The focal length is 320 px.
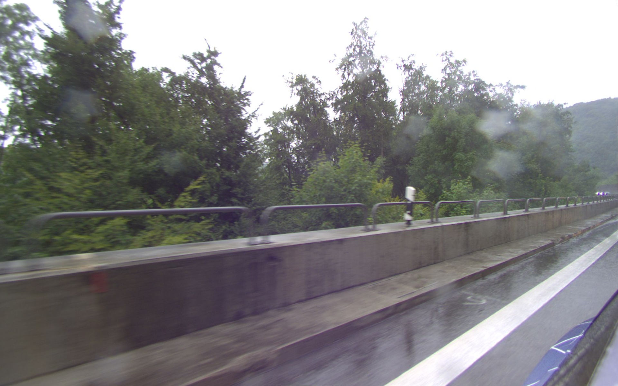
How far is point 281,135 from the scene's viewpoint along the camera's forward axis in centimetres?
2808

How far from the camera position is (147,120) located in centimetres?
1447

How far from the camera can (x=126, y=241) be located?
1008 cm

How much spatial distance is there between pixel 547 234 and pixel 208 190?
1276 centimetres

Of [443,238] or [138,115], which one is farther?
[138,115]

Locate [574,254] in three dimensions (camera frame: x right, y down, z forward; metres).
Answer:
(6.22, 1.44, 7.36)

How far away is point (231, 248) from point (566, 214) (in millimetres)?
14771

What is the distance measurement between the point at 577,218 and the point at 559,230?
498cm

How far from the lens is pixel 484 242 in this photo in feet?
24.0

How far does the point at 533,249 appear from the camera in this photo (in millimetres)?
7427

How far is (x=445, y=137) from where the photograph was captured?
2471 centimetres

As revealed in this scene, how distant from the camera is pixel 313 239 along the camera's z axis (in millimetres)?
14782

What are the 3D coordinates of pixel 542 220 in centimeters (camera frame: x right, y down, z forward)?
(785, 99, 1053)

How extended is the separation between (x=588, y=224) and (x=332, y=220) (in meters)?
10.5

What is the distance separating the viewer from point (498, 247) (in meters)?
7.60

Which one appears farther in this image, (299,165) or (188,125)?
(299,165)

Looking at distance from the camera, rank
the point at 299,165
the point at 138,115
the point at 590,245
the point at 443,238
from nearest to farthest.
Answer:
the point at 443,238, the point at 590,245, the point at 138,115, the point at 299,165

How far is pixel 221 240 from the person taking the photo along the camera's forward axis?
15142mm

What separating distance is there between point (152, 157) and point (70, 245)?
16.7 feet

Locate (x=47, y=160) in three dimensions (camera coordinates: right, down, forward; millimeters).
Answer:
(-10296, -1131, 12785)

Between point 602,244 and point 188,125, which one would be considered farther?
point 188,125

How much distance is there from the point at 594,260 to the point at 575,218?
9.31m

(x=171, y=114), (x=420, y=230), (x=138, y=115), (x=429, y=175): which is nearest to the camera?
(x=420, y=230)
